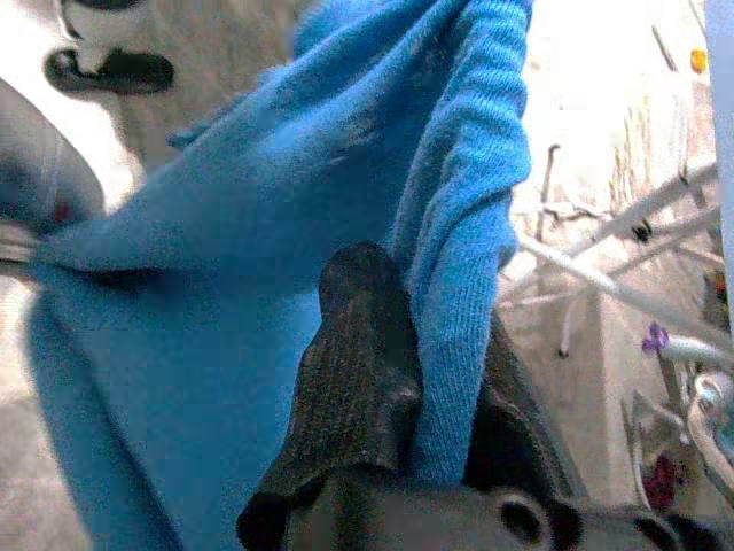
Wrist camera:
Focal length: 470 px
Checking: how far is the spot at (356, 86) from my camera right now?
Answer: 10 cm, roughly.
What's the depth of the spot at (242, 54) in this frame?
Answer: 88 cm, roughly.
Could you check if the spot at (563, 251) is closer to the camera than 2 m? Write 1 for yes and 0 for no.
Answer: 1
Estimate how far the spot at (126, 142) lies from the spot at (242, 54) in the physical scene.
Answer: Best guess: 28 cm.
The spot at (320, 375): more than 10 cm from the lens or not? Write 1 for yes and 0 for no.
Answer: 0
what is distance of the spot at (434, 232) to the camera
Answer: Roughly 7 cm from the viewpoint.
